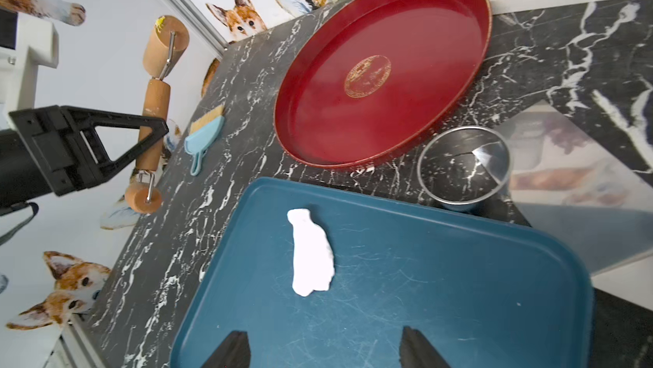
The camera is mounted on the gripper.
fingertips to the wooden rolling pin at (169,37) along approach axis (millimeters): 241
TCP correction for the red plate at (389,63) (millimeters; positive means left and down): -86, -77
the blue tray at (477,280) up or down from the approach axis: down
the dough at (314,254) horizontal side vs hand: left
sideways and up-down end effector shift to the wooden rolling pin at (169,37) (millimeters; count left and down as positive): 162, -102
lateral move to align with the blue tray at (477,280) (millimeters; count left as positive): -119
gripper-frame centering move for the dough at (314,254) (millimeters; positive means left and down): 14, 94
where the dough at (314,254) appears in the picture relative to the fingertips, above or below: above
